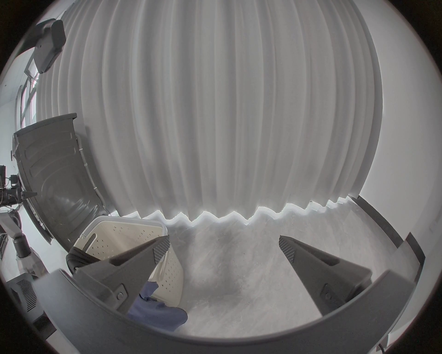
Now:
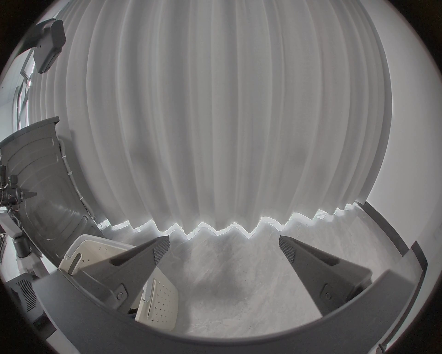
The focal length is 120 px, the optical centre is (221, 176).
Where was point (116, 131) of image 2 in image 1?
[130, 128]
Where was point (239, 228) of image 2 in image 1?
[238, 216]
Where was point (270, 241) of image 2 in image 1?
[266, 227]
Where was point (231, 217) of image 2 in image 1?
[231, 205]
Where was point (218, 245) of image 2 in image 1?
[219, 230]
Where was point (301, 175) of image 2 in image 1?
[291, 167]
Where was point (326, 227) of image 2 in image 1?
[318, 217]
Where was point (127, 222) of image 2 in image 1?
[135, 212]
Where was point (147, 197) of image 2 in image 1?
[157, 186]
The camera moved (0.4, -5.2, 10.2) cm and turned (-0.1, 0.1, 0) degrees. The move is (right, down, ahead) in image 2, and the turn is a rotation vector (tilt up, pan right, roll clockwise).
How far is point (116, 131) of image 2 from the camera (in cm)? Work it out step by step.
Same point in image 1: (130, 128)
Lens distortion: too large to triangulate
Depth by eye ≈ 47.4 cm
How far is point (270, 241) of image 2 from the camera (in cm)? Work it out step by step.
Same point in image 1: (266, 227)
Lens distortion: too large to triangulate
Depth by eye ≈ 64.5 cm
